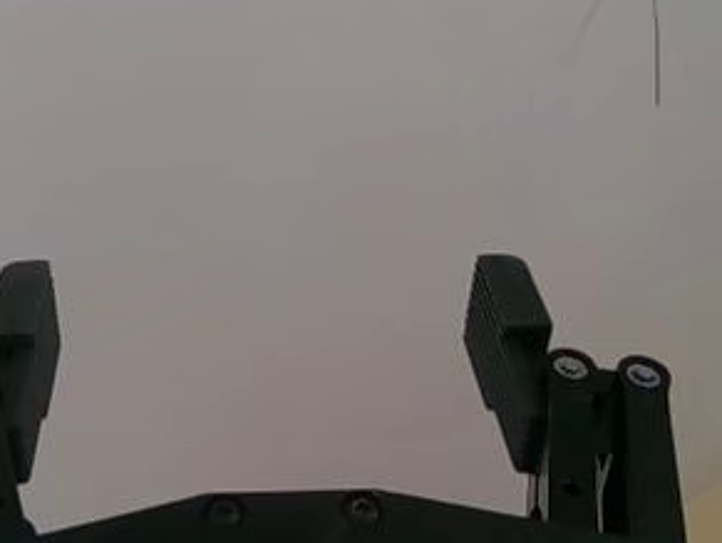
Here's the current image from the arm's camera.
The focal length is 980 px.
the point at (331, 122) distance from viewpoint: 513 mm
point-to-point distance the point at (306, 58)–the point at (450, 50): 94 mm
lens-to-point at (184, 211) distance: 474 mm
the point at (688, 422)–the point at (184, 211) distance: 396 mm
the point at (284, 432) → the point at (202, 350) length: 67 mm
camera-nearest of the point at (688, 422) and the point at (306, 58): the point at (306, 58)
